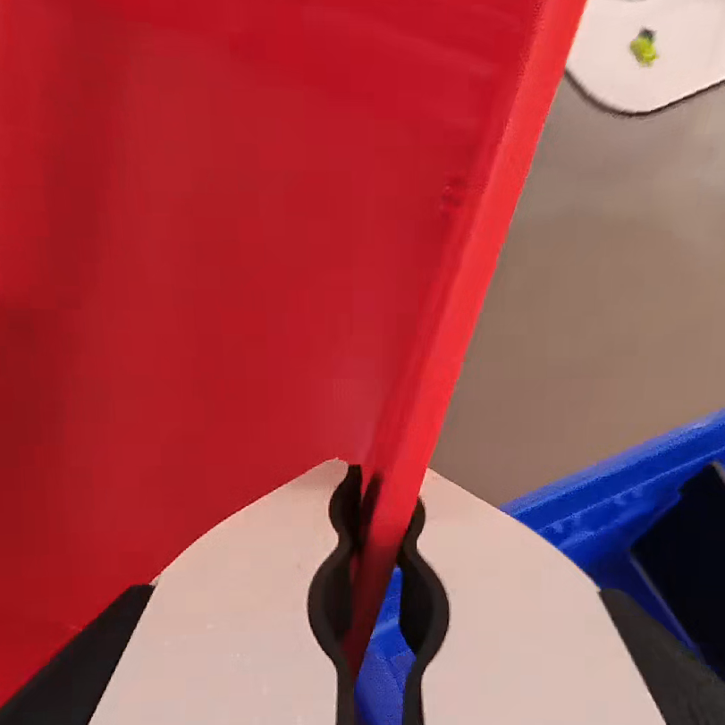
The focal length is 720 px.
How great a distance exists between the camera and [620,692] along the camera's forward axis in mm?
73

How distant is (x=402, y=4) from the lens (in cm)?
13.3

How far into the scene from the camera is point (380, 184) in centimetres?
18.3

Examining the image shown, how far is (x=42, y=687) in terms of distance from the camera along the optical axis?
0.075 meters

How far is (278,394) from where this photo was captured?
0.642ft

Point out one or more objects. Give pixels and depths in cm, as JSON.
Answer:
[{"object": "grey table", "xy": [685, 259], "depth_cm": 38.0}]

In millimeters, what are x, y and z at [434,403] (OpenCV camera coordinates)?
(11, 8, 108)

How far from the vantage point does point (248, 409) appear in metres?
0.198

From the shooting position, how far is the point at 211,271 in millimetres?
195

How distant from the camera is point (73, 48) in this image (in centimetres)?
19.3
